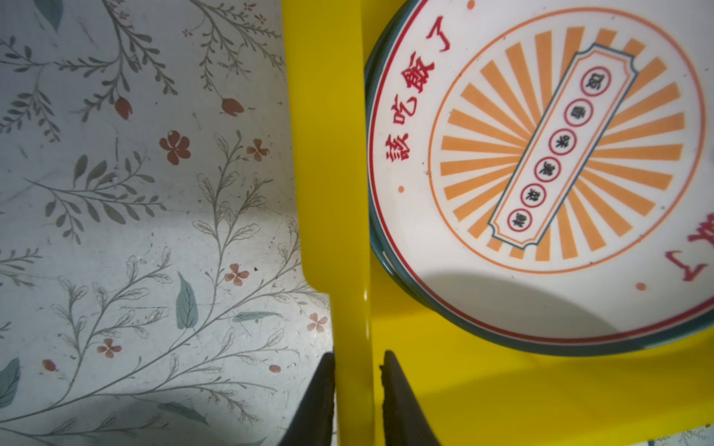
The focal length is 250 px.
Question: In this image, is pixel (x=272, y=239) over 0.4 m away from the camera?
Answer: no

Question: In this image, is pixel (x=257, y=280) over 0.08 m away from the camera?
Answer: yes

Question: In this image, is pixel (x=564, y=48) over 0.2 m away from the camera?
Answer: no

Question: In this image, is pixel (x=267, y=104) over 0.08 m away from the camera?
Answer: yes

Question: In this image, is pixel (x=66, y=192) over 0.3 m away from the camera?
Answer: no

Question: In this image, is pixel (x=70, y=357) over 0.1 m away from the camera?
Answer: yes

